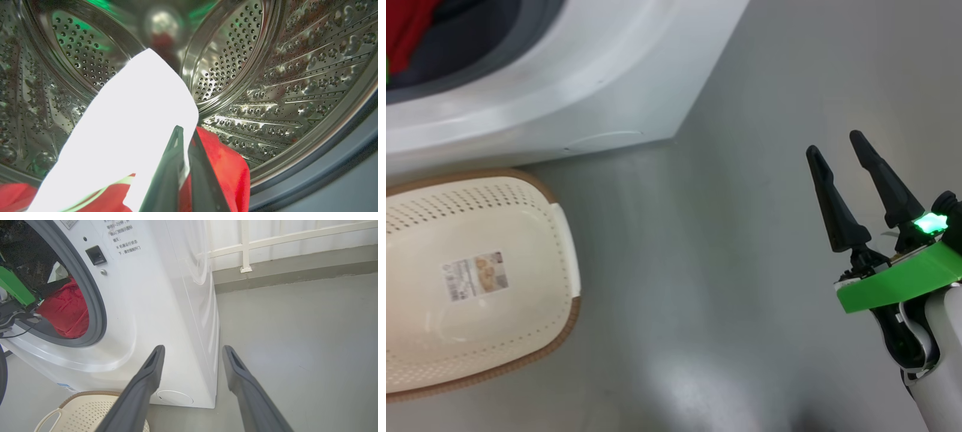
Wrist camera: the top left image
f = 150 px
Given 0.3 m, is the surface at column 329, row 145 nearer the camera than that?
yep
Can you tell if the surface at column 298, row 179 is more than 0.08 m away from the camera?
yep
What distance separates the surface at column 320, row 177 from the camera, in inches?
The camera is 5 in from the surface at column 320, row 177.
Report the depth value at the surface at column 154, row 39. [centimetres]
Looks like 28 cm.
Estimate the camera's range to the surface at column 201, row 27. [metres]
Depth: 0.28 m.
